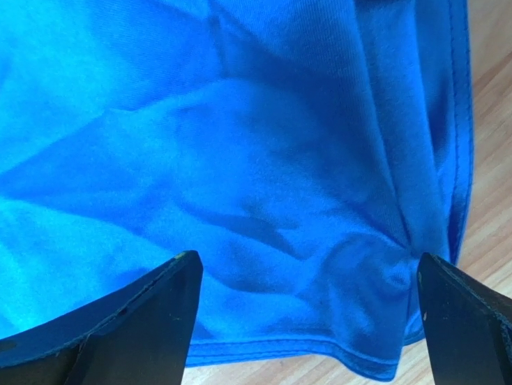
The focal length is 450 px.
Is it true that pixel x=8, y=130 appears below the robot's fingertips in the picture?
No.
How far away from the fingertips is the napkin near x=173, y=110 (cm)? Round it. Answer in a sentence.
The gap is 8 centimetres.
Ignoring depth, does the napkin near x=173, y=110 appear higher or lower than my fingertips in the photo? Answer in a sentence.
The napkin near x=173, y=110 is higher in the photo.
